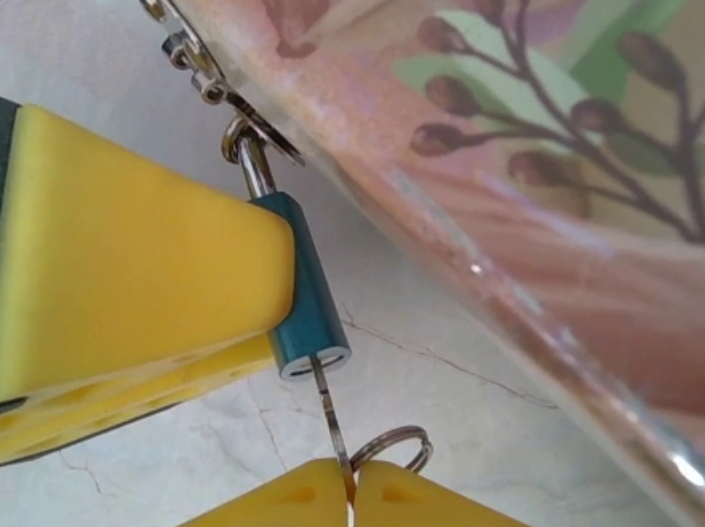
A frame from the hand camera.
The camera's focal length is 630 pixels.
Query: Is the spot at pixel [473, 489] less than 11 cm out from the lens? True or false?
Result: false
Query: Of the two, the spot at pixel [143, 293] and the spot at pixel [531, 379], which one is farther back?
Result: the spot at pixel [531, 379]
Query: Does the spot at pixel [553, 521] lie farther from the camera than the spot at pixel [290, 479]? True or false?
Result: true
Query: For this image, determine the depth of the spot at pixel [80, 312]. Report lengths in centimeters.
Result: 7.2 cm
